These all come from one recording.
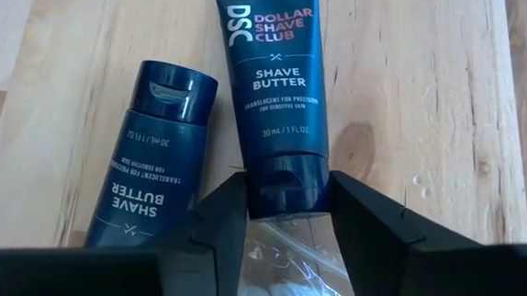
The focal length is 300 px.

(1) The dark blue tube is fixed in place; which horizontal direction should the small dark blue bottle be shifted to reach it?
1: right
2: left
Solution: 1: right
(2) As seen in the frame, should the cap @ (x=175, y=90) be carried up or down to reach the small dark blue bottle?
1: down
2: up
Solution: 1: down
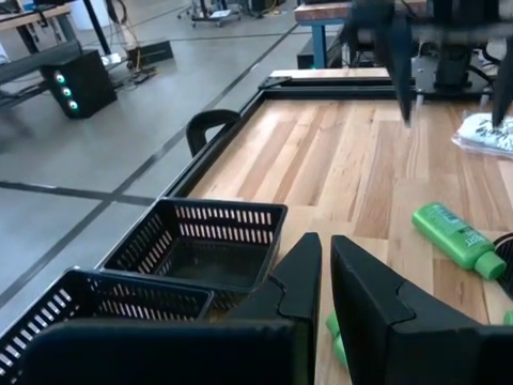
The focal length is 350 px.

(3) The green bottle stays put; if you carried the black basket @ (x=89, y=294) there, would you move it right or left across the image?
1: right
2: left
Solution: 1: right
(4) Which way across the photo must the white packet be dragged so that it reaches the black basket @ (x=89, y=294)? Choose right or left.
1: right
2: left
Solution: 2: left
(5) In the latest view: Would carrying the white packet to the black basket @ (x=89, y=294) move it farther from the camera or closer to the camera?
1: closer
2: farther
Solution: 1: closer
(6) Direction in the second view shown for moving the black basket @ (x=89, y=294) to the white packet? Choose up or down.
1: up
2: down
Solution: 1: up
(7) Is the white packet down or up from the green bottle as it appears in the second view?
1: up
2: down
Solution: 1: up
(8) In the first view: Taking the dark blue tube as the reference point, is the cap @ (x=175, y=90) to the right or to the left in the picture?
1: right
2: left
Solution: 2: left
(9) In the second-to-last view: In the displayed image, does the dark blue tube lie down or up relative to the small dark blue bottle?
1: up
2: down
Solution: 1: up
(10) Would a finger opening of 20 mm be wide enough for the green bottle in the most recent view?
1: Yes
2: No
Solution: 2: No
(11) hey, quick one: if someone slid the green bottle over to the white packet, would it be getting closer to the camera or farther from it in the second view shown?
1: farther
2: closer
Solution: 1: farther
